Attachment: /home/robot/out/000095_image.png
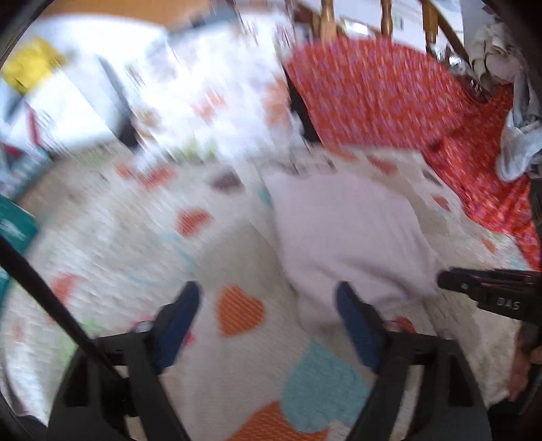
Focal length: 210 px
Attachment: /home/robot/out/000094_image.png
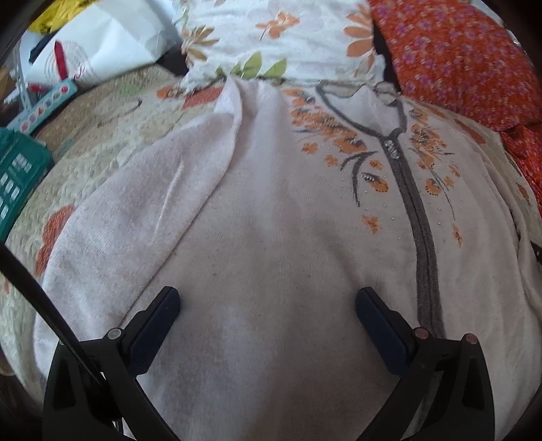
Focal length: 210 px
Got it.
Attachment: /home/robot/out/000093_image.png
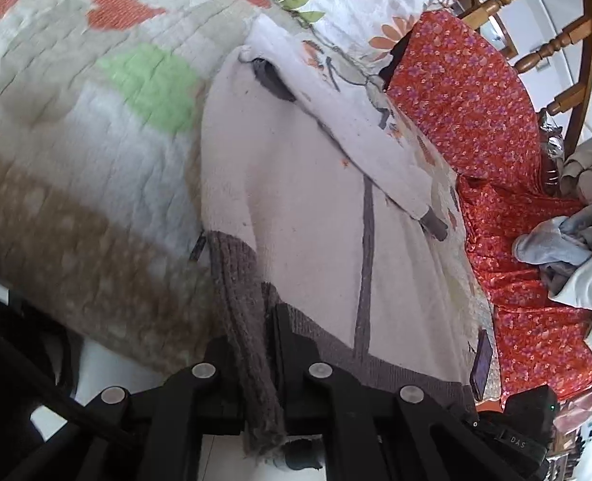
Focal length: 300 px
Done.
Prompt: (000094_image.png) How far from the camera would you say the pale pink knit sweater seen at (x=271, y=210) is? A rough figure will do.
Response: The depth is 0.14 metres.

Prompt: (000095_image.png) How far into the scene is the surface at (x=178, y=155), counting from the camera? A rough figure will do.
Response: Maybe 0.43 metres.

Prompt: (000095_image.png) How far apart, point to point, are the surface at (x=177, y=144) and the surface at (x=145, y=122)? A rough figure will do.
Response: Around 0.12 metres.

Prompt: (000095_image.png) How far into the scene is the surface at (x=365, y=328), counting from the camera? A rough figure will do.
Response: Somewhere near 0.07 metres.

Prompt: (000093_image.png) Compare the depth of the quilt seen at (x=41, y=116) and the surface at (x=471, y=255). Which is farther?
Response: The surface at (x=471, y=255) is further.

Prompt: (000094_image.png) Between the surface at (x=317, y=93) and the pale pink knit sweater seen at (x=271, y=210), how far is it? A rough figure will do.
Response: approx 0.25 metres

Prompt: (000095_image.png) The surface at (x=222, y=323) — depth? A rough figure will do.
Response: Looks like 0.19 metres.

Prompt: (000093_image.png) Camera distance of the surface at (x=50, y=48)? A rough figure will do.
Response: Roughly 0.11 metres from the viewpoint.

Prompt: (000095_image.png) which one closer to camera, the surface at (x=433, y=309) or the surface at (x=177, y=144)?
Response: Going with the surface at (x=433, y=309).

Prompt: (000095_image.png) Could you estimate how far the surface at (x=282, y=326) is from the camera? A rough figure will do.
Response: Close to 0.19 metres.

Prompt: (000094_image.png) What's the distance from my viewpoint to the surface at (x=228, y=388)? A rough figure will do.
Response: 0.08 metres from the camera.

